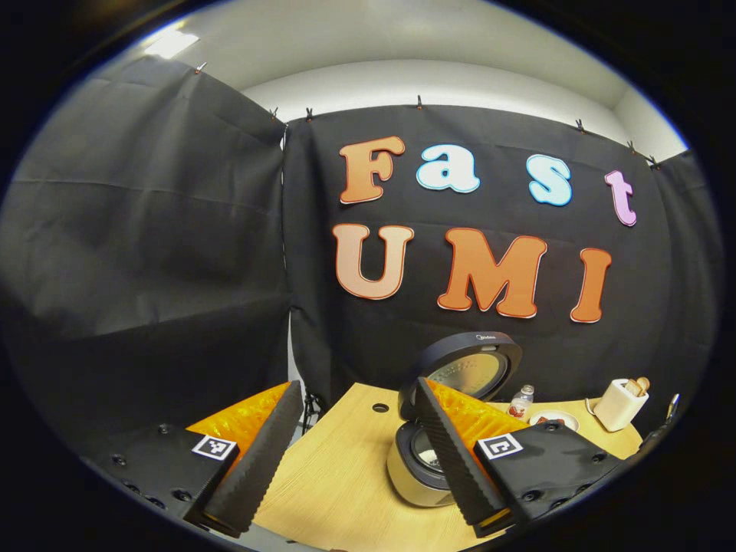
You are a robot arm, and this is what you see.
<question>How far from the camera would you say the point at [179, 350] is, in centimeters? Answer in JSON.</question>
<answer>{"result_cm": 50.5}</answer>
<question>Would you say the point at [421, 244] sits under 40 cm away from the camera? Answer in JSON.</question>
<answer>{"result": false}</answer>
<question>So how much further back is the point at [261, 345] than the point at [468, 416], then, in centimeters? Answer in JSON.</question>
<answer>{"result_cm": 77.8}</answer>
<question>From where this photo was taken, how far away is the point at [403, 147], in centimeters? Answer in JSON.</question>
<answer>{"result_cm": 84.0}</answer>
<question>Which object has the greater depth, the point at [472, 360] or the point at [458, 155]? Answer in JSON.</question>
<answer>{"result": "point at [458, 155]"}</answer>
